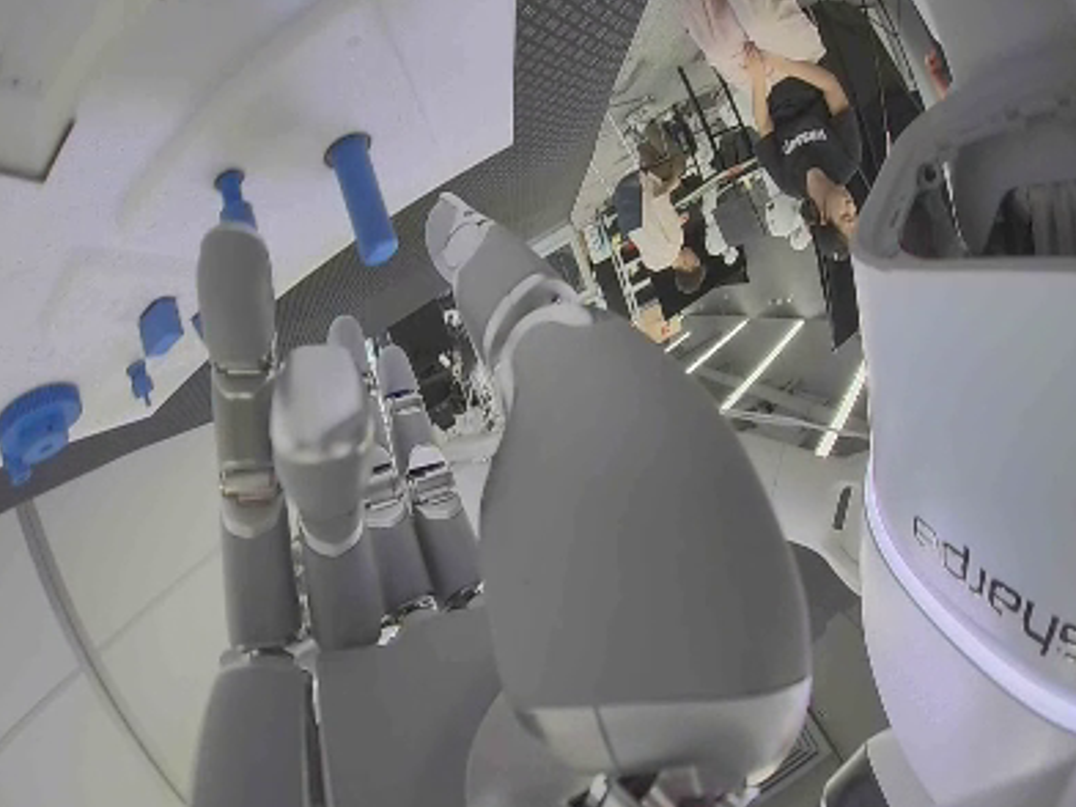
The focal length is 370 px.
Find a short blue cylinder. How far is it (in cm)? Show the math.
Location: (374, 234)
Endpoints: (344, 139), (378, 263)
Size in pixels = √((378 − 344)² + (263 − 139)²) = 129 px
Actual size ≈ 4.5 cm
Depth = focal length × actual size / size in pixels = 370 × 4.5 / 129 = 12.9 cm
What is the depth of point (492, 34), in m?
0.12
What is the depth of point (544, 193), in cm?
39.7
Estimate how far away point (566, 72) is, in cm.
17.9
